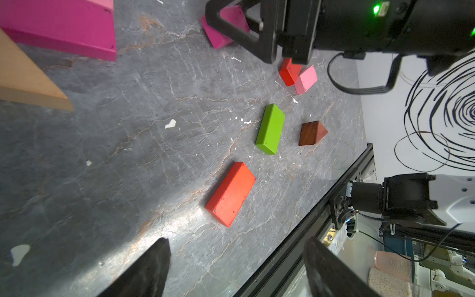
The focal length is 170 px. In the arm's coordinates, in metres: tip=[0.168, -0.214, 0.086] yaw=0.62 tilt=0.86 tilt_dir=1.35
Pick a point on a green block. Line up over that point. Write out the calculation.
Green block: pixel (268, 139)
Where the gripper would land: (180, 213)
Gap right in the picture ≈ 0.109 m
Gap up in the picture ≈ 0.071 m
Picture right, in the arm's axes = (cos(yaw), sin(yaw)) = (cos(0.62), sin(0.62)) = (0.814, 0.581)
Picture up, in the arm's axes = (-sin(yaw), cos(yaw)) = (-0.581, 0.814)
Move = gap right * picture right + gap up * picture up = 0.109 * (0.814, 0.581) + 0.071 * (-0.581, 0.814) = (0.047, 0.121) m
New position = tip + move = (0.168, -0.214) + (0.047, 0.121) = (0.215, -0.093) m
Length of the move = sqrt(0.047^2 + 0.121^2) = 0.130 m
Lined up before the move (within 0.02 m)? 0.130 >= 0.02, so no
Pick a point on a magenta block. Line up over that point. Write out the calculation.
Magenta block: pixel (231, 13)
Where the gripper would land: (180, 213)
Gap right in the picture ≈ 0.048 m
Gap up in the picture ≈ 0.198 m
Picture right, in the arm's axes = (cos(yaw), sin(yaw)) = (cos(0.62), sin(0.62)) = (0.814, 0.581)
Picture up, in the arm's axes = (-sin(yaw), cos(yaw)) = (-0.581, 0.814)
Move = gap right * picture right + gap up * picture up = 0.048 * (0.814, 0.581) + 0.198 * (-0.581, 0.814) = (-0.076, 0.189) m
New position = tip + move = (0.168, -0.214) + (-0.076, 0.189) = (0.092, -0.025) m
Length of the move = sqrt((-0.076)^2 + 0.189^2) = 0.204 m
Lined up before the move (within 0.02 m)? 0.204 >= 0.02, so no
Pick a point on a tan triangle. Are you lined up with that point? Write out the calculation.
Tan triangle: pixel (38, 95)
Where the gripper would land: (180, 213)
Gap right in the picture ≈ -0.085 m
Gap up in the picture ≈ 0.077 m
Picture right, in the arm's axes = (cos(yaw), sin(yaw)) = (cos(0.62), sin(0.62)) = (0.814, 0.581)
Picture up, in the arm's axes = (-sin(yaw), cos(yaw)) = (-0.581, 0.814)
Move = gap right * picture right + gap up * picture up = -0.085 * (0.814, 0.581) + 0.077 * (-0.581, 0.814) = (-0.114, 0.013) m
New position = tip + move = (0.168, -0.214) + (-0.114, 0.013) = (0.054, -0.201) m
Length of the move = sqrt((-0.114)^2 + 0.013^2) = 0.115 m
Lined up (within 0.02 m)? 0.115 >= 0.02, so no
